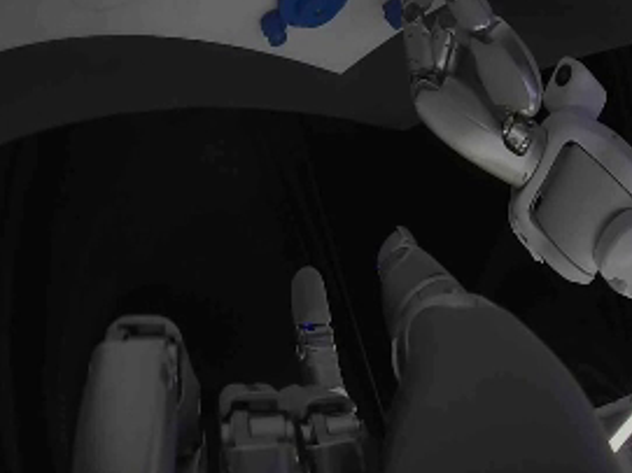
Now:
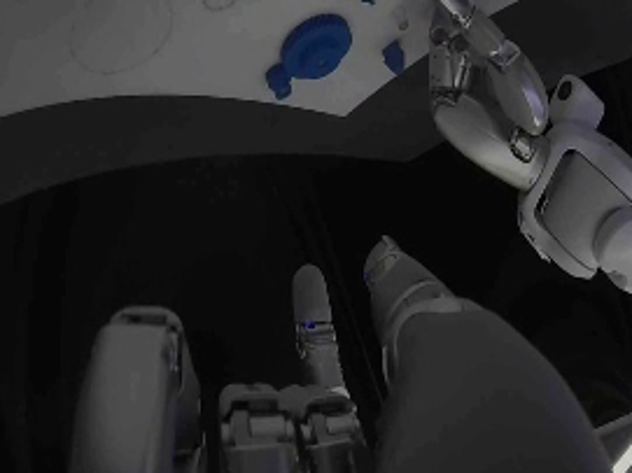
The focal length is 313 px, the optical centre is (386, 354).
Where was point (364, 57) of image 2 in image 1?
[364, 9]
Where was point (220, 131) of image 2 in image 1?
[212, 80]
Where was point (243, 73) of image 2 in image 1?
[237, 18]
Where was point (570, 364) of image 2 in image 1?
[559, 346]
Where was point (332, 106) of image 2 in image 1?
[328, 60]
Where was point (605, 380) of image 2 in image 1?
[593, 365]
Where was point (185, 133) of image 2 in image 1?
[175, 80]
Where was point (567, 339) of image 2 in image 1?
[558, 320]
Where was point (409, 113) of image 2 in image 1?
[407, 76]
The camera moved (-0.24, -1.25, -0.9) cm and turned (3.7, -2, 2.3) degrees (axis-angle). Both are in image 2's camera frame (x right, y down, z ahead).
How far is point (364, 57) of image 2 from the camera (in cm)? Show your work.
Match in image 1: (364, 9)
Lens distortion: too large to triangulate
Estimated depth ≈ 26.9 cm
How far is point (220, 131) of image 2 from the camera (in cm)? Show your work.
Match in image 1: (212, 80)
Lens distortion: too large to triangulate
Estimated depth ≈ 27.7 cm
